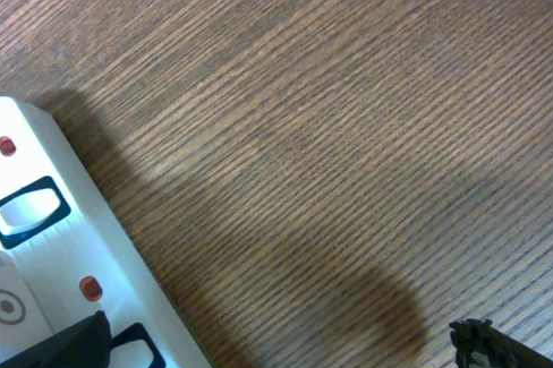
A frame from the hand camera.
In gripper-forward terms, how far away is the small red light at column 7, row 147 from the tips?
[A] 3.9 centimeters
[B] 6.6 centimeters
A
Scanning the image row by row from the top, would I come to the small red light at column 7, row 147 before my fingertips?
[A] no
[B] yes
B
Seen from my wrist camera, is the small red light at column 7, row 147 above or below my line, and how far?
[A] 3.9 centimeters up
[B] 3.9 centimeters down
A
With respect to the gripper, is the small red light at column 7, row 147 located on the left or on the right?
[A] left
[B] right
A
